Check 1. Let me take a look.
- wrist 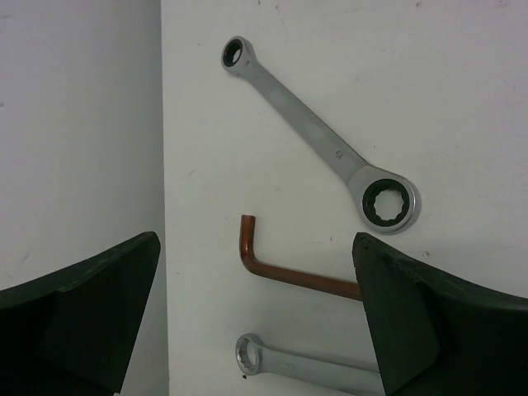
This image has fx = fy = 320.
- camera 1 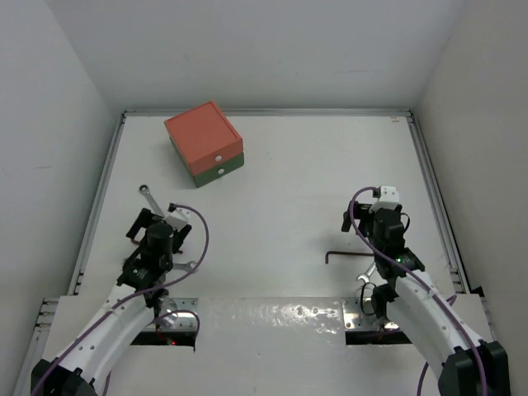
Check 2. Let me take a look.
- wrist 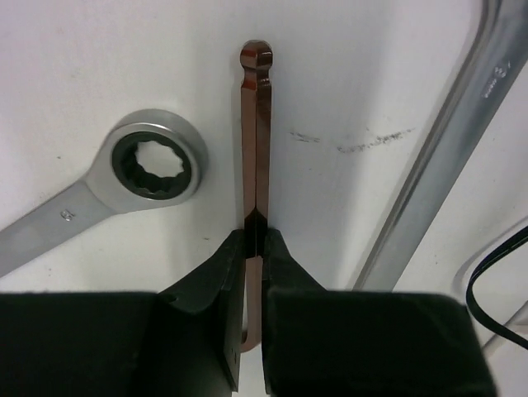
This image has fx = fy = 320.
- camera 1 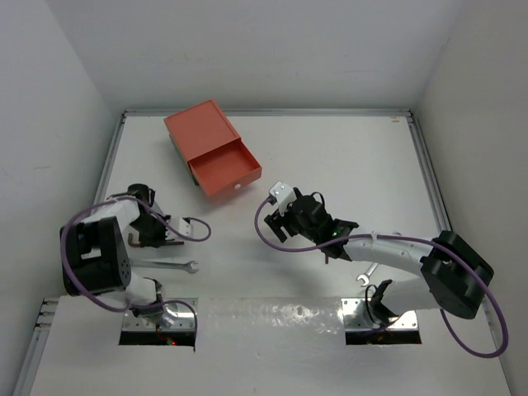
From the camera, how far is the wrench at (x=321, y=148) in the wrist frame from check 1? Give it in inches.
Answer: 8.8 in.
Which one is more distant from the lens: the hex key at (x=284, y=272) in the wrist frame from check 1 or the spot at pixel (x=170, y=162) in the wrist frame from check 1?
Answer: The spot at pixel (x=170, y=162) in the wrist frame from check 1.
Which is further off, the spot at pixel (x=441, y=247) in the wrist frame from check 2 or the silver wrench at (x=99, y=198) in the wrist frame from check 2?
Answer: The spot at pixel (x=441, y=247) in the wrist frame from check 2.
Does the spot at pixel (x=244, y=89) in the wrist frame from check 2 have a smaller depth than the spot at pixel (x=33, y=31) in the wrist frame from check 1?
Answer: Yep.
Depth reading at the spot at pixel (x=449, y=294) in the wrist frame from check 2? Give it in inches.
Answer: 7.2 in.
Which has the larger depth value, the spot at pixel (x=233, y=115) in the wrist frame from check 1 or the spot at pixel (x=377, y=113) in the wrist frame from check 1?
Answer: The spot at pixel (x=233, y=115) in the wrist frame from check 1.
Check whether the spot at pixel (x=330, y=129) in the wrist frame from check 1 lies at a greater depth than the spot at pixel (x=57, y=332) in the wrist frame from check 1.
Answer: Yep.
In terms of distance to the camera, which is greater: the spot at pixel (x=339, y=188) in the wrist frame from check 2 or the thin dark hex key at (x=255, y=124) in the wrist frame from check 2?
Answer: The spot at pixel (x=339, y=188) in the wrist frame from check 2.
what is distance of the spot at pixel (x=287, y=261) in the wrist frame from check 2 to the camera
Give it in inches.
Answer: 4.1 in.
